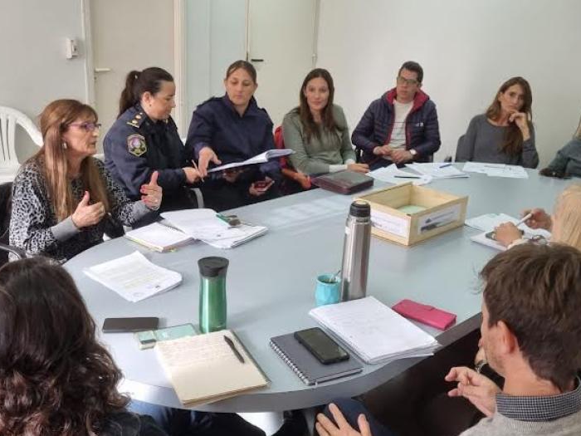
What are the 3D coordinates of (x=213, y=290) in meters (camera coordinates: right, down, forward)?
(-0.19, 0.18, 1.45)

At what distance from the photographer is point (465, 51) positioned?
5033mm

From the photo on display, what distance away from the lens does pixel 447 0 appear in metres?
5.05

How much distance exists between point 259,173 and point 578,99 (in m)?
2.76

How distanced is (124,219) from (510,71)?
144 inches

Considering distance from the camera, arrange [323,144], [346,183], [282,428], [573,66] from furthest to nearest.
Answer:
[573,66] > [323,144] > [346,183] > [282,428]

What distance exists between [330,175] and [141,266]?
138 centimetres

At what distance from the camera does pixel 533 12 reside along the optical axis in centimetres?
463

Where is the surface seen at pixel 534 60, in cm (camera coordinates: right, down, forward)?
(191, -124, 471)

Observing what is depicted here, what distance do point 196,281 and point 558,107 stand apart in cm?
390

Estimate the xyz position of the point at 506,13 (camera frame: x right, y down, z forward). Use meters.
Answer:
(1.72, -1.63, 4.76)

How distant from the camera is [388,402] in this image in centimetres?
228

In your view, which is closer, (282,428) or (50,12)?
(282,428)

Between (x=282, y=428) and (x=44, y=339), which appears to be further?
(x=282, y=428)

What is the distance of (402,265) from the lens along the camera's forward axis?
6.60ft

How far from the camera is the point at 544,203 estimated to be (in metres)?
2.87

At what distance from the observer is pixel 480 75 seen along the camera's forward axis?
16.4 ft

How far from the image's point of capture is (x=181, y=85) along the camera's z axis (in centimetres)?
494

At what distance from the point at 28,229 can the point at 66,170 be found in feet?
0.86

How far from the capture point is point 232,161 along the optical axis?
3283mm

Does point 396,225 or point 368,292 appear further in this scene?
point 396,225

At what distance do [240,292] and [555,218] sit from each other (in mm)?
932

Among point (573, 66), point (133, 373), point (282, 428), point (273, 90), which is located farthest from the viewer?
point (273, 90)
